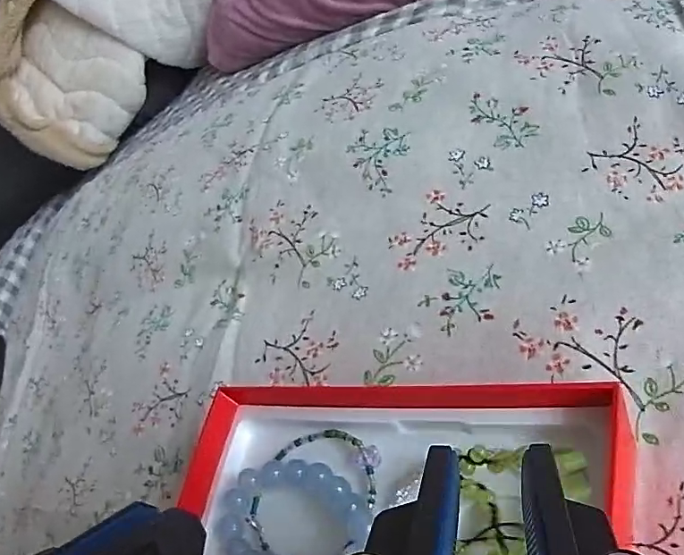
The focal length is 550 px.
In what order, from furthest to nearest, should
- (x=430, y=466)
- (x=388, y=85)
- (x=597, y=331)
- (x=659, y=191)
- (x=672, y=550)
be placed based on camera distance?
(x=388, y=85) > (x=659, y=191) > (x=597, y=331) > (x=672, y=550) > (x=430, y=466)

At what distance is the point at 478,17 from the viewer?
397 millimetres

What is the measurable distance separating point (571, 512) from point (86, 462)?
378mm

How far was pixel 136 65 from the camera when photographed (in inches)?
25.88

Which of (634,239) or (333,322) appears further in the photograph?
(333,322)

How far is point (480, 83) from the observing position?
33.2 centimetres

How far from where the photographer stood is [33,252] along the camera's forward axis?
750 millimetres

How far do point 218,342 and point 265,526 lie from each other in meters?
0.155

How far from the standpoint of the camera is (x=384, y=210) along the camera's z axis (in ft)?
1.083

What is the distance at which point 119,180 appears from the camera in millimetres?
608

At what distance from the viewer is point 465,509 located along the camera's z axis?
17.0 cm

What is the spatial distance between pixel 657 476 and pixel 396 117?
0.271 meters

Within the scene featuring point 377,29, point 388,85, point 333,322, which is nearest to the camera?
point 333,322

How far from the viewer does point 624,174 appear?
25.5cm

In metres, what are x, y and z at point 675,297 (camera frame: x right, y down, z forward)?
(0.141, 0.007, 0.204)

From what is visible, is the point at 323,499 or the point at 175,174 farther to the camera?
the point at 175,174

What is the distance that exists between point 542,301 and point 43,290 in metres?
0.601

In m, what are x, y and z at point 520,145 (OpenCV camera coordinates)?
(0.100, -0.078, 0.299)

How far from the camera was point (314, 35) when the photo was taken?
574 millimetres

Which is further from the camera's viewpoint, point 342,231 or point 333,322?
point 342,231

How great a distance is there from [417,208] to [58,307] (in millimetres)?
452

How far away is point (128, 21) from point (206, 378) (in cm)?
51.7

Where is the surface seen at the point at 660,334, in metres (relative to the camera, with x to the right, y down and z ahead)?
(0.131, 0.023, 0.200)
